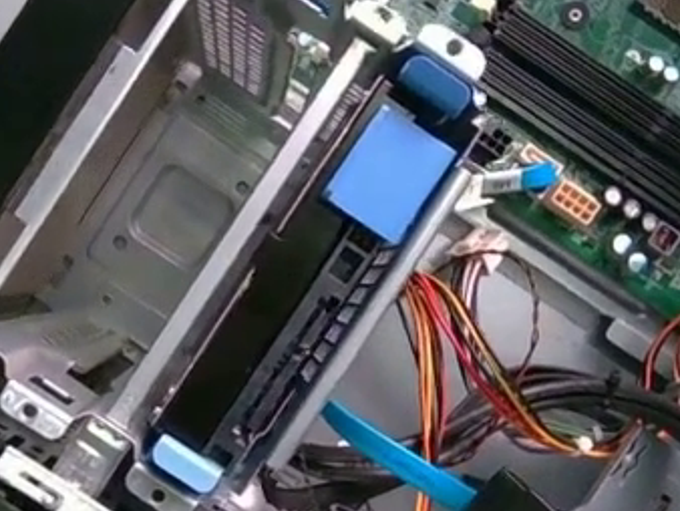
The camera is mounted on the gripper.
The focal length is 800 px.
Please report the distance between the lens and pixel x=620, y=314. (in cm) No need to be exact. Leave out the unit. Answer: 35
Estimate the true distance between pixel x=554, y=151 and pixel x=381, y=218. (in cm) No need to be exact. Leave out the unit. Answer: 17
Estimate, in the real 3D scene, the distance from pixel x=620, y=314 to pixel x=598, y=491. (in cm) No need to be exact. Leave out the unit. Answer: 9
